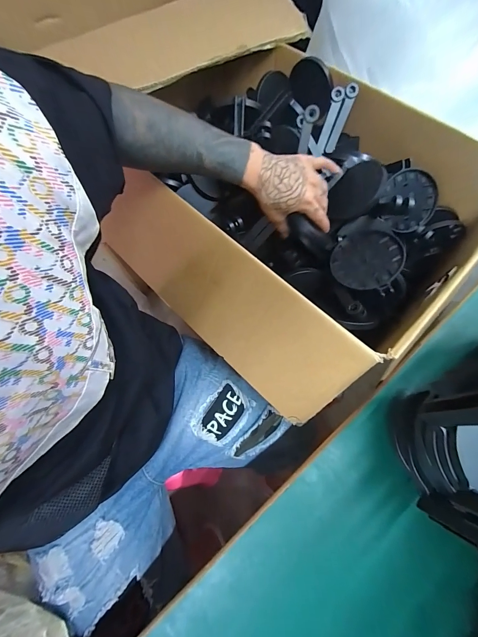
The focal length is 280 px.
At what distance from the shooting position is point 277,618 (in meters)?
0.286

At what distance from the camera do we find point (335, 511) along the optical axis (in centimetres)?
31.2

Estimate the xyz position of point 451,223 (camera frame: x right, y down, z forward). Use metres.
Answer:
(0.359, -0.162, 0.476)

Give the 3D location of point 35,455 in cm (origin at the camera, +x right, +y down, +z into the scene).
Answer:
(-19.7, 13.2, 27.2)

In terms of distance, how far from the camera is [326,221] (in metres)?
0.430

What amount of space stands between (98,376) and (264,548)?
252 millimetres

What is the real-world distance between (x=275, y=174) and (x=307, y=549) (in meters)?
0.447

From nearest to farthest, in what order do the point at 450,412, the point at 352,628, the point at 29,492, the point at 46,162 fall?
1. the point at 46,162
2. the point at 450,412
3. the point at 352,628
4. the point at 29,492

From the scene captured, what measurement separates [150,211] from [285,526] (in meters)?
0.469

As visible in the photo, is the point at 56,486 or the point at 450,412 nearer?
the point at 450,412

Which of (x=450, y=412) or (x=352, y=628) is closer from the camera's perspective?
(x=450, y=412)

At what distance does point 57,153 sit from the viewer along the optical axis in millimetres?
178

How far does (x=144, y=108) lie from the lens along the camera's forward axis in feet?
1.009

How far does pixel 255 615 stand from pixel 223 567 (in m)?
0.052

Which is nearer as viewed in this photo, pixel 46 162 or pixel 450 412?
pixel 46 162

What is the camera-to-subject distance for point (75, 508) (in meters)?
0.379

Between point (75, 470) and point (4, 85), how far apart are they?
0.385 m

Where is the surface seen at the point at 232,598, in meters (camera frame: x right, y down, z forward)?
(-0.006, 0.286, 0.291)

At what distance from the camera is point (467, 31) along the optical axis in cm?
47.0

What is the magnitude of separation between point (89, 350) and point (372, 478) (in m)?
0.325

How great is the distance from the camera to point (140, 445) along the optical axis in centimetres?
43.0

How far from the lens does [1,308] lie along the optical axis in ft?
0.527

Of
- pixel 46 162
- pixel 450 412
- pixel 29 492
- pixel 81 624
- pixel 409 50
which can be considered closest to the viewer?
pixel 46 162
